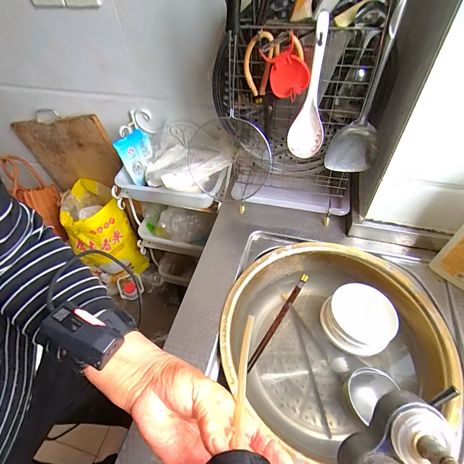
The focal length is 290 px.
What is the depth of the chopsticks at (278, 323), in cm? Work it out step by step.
Opposite edges: (306, 275), (246, 371)
Actual size parallel to the image plane ≈ 23.3 cm
Size in pixels = √((306 - 246)² + (371 - 275)²) = 113 px
Depth = focal length × actual size / size in pixels = 290 × 23.3 / 113 = 59.8 cm
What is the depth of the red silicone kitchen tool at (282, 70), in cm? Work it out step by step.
Opposite edges: (260, 48), (281, 99)
Actual size parallel to the image plane ≈ 9.2 cm
Size in pixels = √((281 - 260)² + (99 - 48)²) = 55 px
Depth = focal length × actual size / size in pixels = 290 × 9.2 / 55 = 48.5 cm
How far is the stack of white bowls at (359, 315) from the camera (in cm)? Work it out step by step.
Opposite edges: (319, 319), (399, 319)
Actual size parallel to the image plane ≈ 15.7 cm
Size in pixels = 399 - 319 = 80 px
Depth = focal length × actual size / size in pixels = 290 × 15.7 / 80 = 56.9 cm
